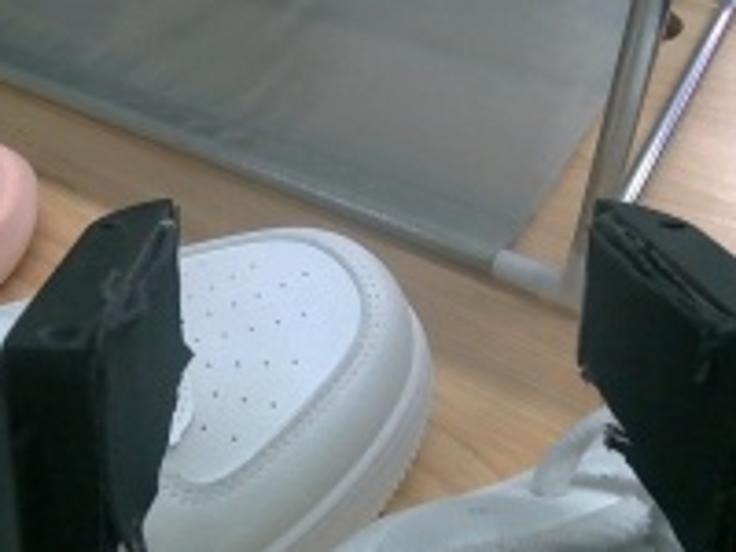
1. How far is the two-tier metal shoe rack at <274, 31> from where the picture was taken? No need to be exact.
about 41 cm
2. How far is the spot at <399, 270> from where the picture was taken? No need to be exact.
about 30 cm
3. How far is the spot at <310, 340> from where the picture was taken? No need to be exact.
about 20 cm
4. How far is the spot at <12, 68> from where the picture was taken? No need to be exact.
about 39 cm
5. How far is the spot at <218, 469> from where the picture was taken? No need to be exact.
about 18 cm
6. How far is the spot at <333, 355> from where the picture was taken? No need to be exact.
about 20 cm
